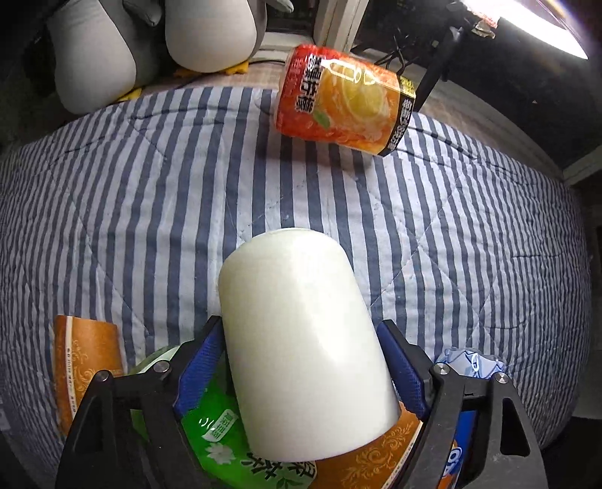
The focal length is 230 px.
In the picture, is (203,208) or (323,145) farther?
(323,145)

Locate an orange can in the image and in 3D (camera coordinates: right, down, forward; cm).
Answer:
(342,109), at (2.8, -10.2, 13.6)

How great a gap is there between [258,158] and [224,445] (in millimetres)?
207

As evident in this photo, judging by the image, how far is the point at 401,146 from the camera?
0.692ft

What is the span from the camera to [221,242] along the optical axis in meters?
0.165

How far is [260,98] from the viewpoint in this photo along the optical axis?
0.649 ft

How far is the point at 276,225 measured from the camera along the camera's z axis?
6.83 inches

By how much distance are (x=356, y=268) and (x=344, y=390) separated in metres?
0.113

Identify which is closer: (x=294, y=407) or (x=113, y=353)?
(x=294, y=407)

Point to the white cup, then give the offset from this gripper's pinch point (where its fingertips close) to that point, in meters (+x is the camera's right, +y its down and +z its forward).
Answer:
[301, 339], offset (0.000, -0.004, -0.047)

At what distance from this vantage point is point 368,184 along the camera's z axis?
194 millimetres

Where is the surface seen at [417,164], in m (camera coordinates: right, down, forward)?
(0.122, -0.098, 0.210)

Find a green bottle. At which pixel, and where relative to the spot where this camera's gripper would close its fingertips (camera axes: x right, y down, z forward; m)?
(211,440), offset (-0.047, 0.060, -0.046)

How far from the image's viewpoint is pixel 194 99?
0.184 meters

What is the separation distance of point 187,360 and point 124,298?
0.119 meters

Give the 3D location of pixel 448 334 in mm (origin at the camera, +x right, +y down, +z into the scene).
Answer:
(135, 72, 176)

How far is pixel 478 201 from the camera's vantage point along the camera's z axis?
0.216 m

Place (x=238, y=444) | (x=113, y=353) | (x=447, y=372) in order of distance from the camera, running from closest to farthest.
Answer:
(x=447, y=372) < (x=238, y=444) < (x=113, y=353)

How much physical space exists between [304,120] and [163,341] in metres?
0.192

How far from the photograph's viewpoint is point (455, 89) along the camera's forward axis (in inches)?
10.97

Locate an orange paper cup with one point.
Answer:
(361, 463)
